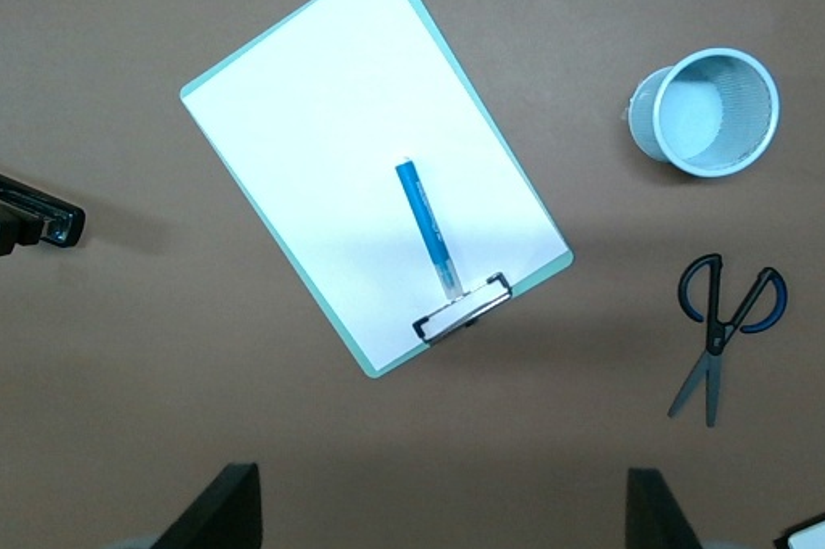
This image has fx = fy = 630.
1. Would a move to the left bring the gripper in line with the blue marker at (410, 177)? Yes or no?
yes
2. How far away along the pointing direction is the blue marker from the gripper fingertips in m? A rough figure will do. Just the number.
0.39
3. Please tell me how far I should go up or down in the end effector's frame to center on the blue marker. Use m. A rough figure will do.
0.08 up
